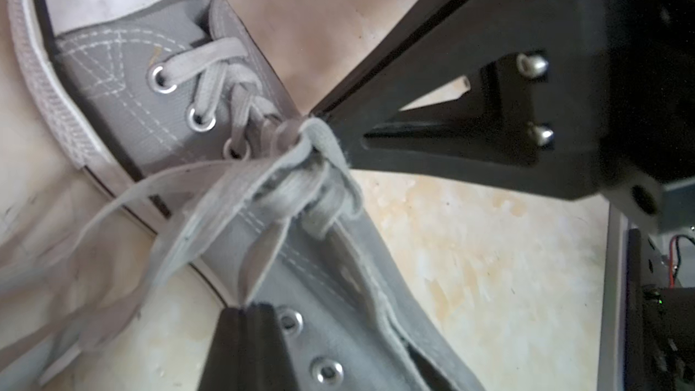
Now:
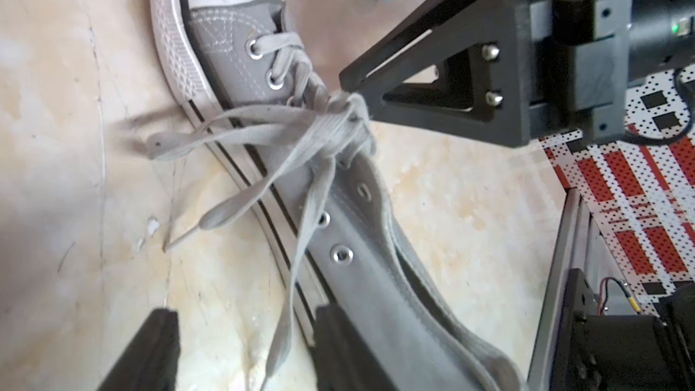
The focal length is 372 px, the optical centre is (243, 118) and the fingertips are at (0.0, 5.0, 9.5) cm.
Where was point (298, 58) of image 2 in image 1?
[235, 78]
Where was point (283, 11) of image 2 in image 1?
[212, 7]
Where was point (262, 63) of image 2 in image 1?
[178, 97]
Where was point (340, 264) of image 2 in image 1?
[327, 387]
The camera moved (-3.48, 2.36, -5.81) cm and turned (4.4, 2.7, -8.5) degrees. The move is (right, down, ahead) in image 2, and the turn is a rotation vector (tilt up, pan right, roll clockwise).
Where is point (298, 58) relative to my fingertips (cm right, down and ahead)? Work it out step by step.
Same point in image 1: (235, 78)
Lens distortion: small
Corrected for the turn = (235, 78) rotated by (-4.4, -2.7, 8.5) degrees = (221, 105)
Shift in x = 221 - 298 = -77 px
Pixels from centre = 221 - 243 = -22 px
Depth = (focal length · move right - pixels from centre · move ahead) / shift = (372 · (-3.48) - (-22) · (-5.81)) / (-77) = (-1294.56 - 127.82) / (-77) = -1422.38 / (-77) = 18.5 cm
Right of the camera ≈ 2.7 cm
Down from the camera ≈ -2.8 cm
From the fingertips = (right, down, depth) - fingertips = (2.7, -2.8, 18.5) - (0.0, 5.0, 9.5) = (2.7, -7.8, 9.0) cm
Is that point where the fingertips would close? no
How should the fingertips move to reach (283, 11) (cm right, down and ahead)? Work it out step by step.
Same point in image 1: (212, 7)
Lens distortion: small
Corrected for the turn = (212, 7) rotated by (-4.4, -2.7, 8.5) degrees = (210, 32)
Shift in x = 210 - 283 = -73 px
Pixels from centre = 210 - 243 = -33 px
Depth = (focal length · move right - pixels from centre · move ahead) / shift = (372 · (-3.48) - (-33) · (-5.81)) / (-73) = (-1294.56 - 191.73) / (-73) = -1486.29 / (-73) = 20.4 cm
Right of the camera ≈ 2.2 cm
Down from the camera ≈ -5.4 cm
From the fingertips = (right, down, depth) - fingertips = (2.2, -5.4, 20.4) - (0.0, 5.0, 9.5) = (2.2, -10.4, 10.9) cm
Is that point where the fingertips would close? no
